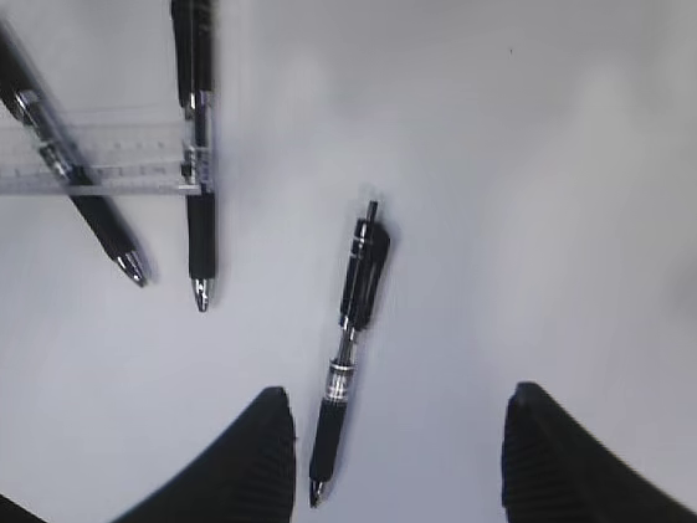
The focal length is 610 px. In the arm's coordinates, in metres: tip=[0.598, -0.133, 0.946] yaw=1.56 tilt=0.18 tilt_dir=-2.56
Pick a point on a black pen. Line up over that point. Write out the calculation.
Black pen: at (349, 354)
Spot straight below the gripper: (423, 240)
Offset right in the image ~ -0.031 m
Offset up in the image ~ -0.051 m
Image right, in the arm's axes = (cos(yaw), sin(yaw)) = (cos(1.56), sin(1.56)) = (0.011, 1.000)
Image up, in the arm's axes = (-sin(yaw), cos(yaw)) = (-1.000, 0.011)
Move = offset right * image right + offset up * image up = -0.031 * (0.011, 1.000) + (-0.051) * (-1.000, 0.011) = (0.051, -0.032) m
New position = tip + move = (0.598, -0.133) + (0.051, -0.032) = (0.649, -0.165) m
Length of the move = sqrt(0.051**2 + (-0.032)**2) = 0.060 m
Lined up before moving (within 0.02 m)? 0.060 >= 0.02, so no
